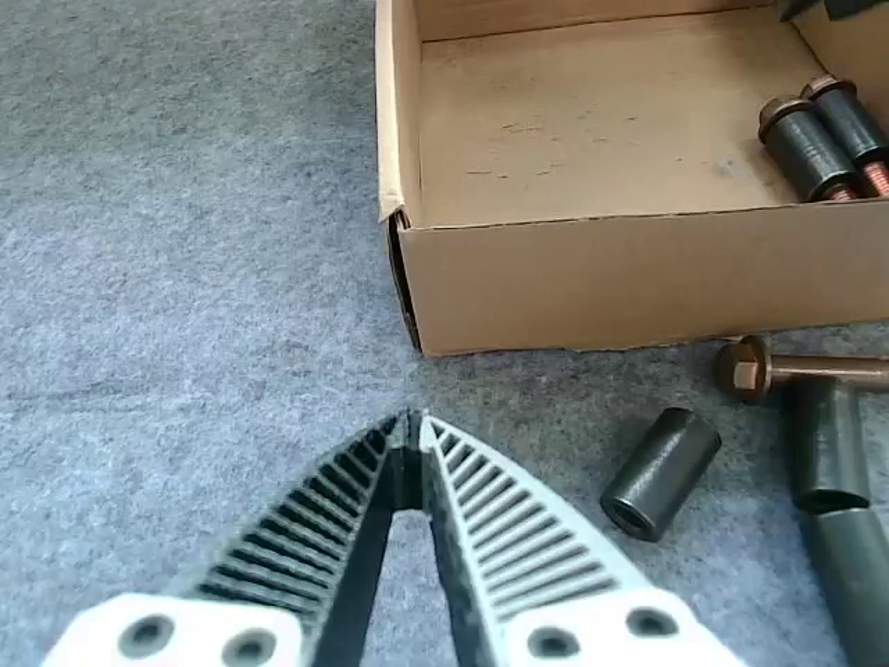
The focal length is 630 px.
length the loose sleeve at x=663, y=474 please Roughly 3.8 cm
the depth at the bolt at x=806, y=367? Roughly 18.6 cm
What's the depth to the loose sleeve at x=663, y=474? Roughly 16.7 cm
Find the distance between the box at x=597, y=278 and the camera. Roughly 17.3 cm
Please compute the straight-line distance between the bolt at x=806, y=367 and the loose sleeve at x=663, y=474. Roughly 5.9 cm
